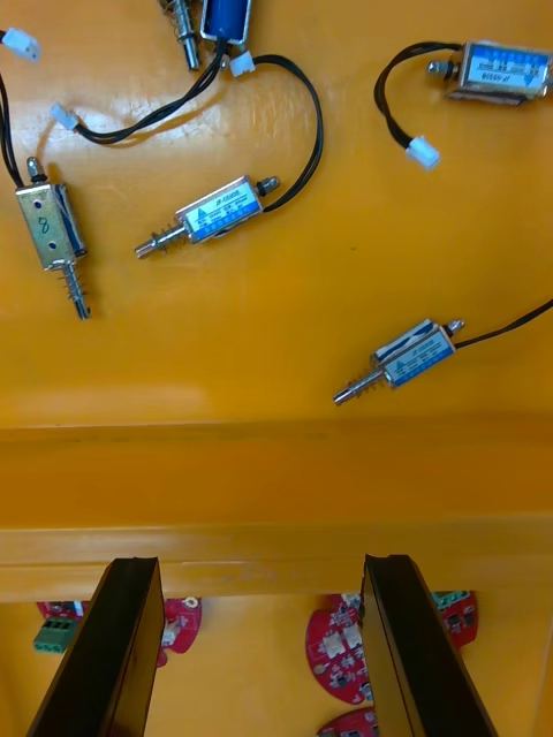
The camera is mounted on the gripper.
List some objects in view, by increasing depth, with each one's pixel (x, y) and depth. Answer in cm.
small metal solenoid: [490, 71], 15.0 cm
small metal solenoid: [45, 206], 16.3 cm
small metal solenoid: [222, 210], 16.5 cm
small metal solenoid: [409, 356], 18.0 cm
red circuit board: [183, 616], 21.7 cm
red circuit board: [334, 650], 21.8 cm
red circuit board: [459, 609], 23.0 cm
red circuit board: [362, 722], 25.3 cm

